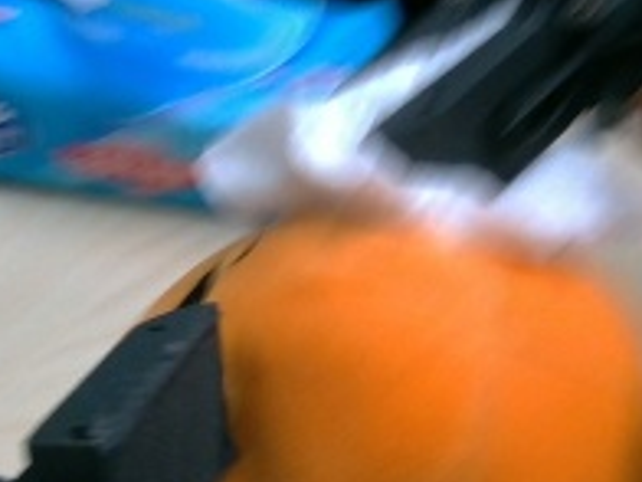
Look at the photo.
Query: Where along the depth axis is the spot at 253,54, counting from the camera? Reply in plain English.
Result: The spot at 253,54 appears at a camera distance of 320 millimeters.
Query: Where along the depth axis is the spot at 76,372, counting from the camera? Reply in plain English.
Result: The spot at 76,372 appears at a camera distance of 250 millimeters.
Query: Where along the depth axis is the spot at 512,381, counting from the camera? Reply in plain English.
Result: The spot at 512,381 appears at a camera distance of 102 millimeters.
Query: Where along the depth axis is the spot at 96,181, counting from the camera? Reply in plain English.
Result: The spot at 96,181 appears at a camera distance of 318 millimeters.
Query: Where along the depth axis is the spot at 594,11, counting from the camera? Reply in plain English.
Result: The spot at 594,11 appears at a camera distance of 121 millimeters.
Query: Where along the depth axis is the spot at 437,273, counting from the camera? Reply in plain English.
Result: The spot at 437,273 appears at a camera distance of 109 millimeters.
